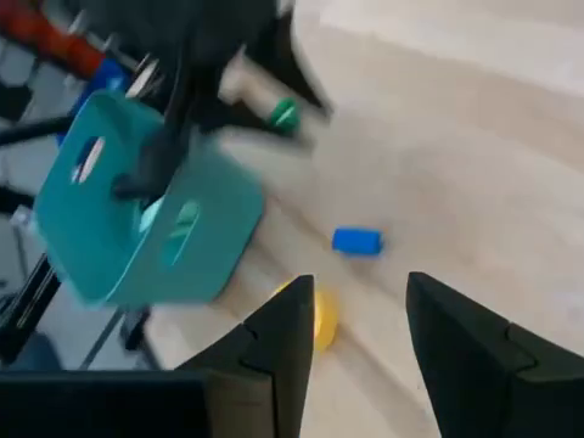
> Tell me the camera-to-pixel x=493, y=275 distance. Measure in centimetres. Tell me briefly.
Seen from the camera, pixel x=493, y=275 lies at a depth of 25.7 centimetres.
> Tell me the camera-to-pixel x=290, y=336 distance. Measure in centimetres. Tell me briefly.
Seen from the camera, pixel x=290, y=336 lies at a depth of 7.0 centimetres.
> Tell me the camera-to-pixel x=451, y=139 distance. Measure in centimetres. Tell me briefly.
Seen from the camera, pixel x=451, y=139 lies at a depth of 30.7 centimetres.
